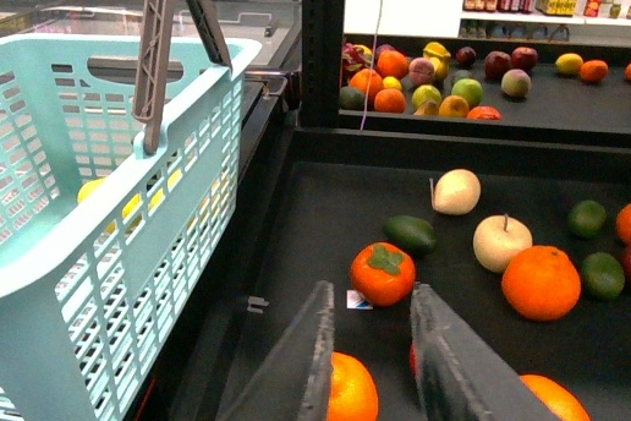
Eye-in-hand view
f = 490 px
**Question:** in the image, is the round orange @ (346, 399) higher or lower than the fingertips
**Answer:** lower

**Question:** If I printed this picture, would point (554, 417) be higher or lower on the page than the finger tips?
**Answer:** lower

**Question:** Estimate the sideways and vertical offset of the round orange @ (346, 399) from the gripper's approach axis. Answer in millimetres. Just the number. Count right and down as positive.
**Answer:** [10, 333]

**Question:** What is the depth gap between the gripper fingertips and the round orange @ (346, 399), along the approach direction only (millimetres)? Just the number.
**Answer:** 229

